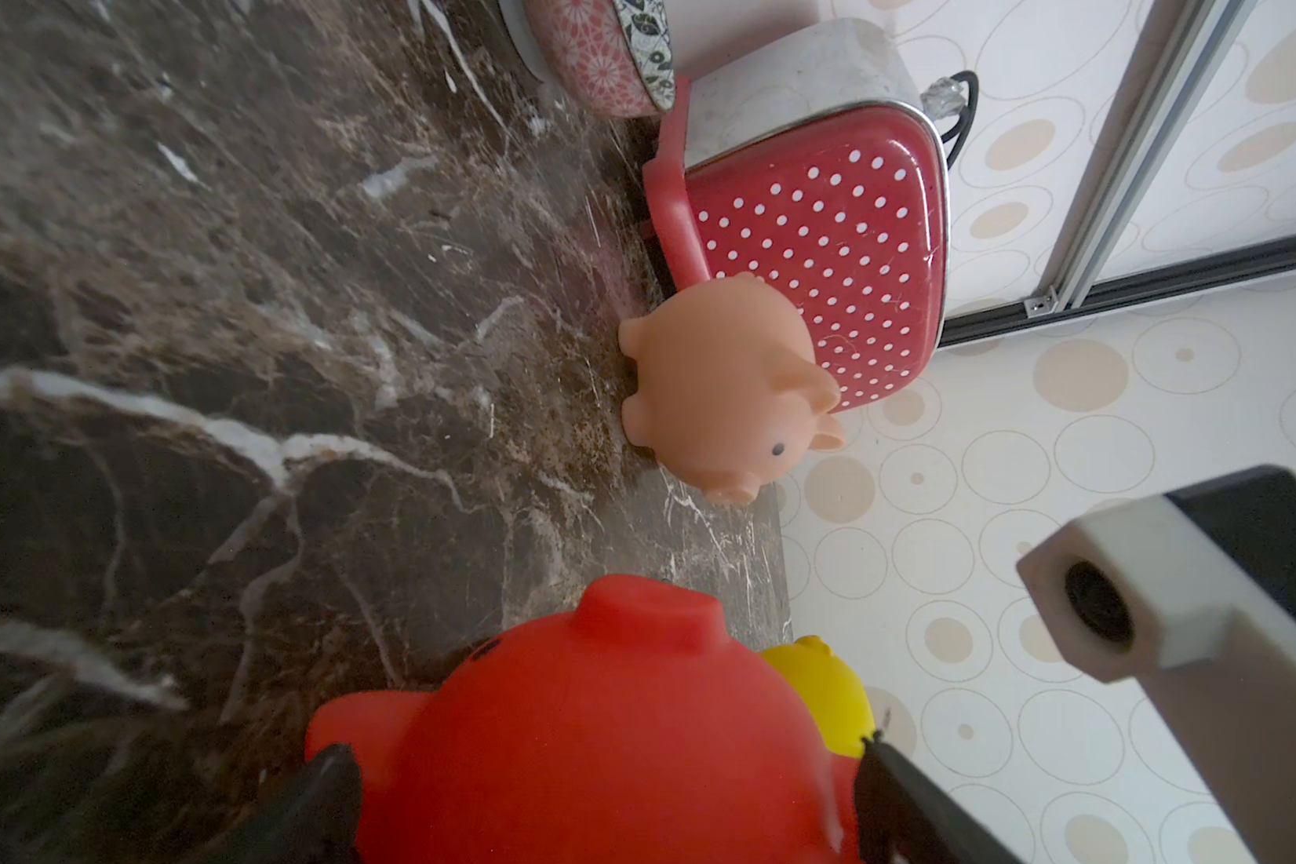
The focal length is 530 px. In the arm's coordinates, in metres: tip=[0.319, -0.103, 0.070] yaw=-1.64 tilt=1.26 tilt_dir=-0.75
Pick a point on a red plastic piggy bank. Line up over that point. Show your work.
Red plastic piggy bank: at (612, 789)
Spot straight below the gripper: (603, 768)
Offset right in the picture ≈ -0.010 m
Offset up in the picture ≈ -0.001 m
Picture right, in the arm's axes = (cos(yaw), sin(yaw)) = (cos(-1.64), sin(-1.64)) = (-0.069, -0.998)
Picture up, in the arm's axes = (-sin(yaw), cos(yaw)) = (0.998, -0.069)
Move = offset right × picture right + offset up × picture up = -0.010 × (-0.069, -0.998) + (-0.001) × (0.998, -0.069) = (0.000, 0.010) m
New position = tip + move = (0.319, -0.103) + (0.000, 0.010) = (0.319, -0.093) m
Distance to move = √(0.000² + 0.010²) = 0.010 m
Lined up to begin with (within 0.02 m)? 0.010 < 0.02, so yes
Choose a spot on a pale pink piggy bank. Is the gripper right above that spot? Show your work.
Pale pink piggy bank: at (732, 403)
Spot straight below the gripper: (603, 768)
Offset right in the picture ≈ 0.146 m
Offset up in the picture ≈ 0.137 m
Picture right, in the arm's axes = (cos(yaw), sin(yaw)) = (cos(-1.64), sin(-1.64)) = (-0.069, -0.998)
Picture up, in the arm's axes = (-sin(yaw), cos(yaw)) = (0.998, -0.069)
Move = offset right × picture right + offset up × picture up = 0.146 × (-0.069, -0.998) + 0.137 × (0.998, -0.069) = (0.127, -0.155) m
New position = tip + move = (0.319, -0.103) + (0.127, -0.155) = (0.446, -0.258) m
Distance to move = √(0.127² + (-0.155)²) = 0.200 m
Lined up (within 0.02 m)? 0.200 ≥ 0.02, so no
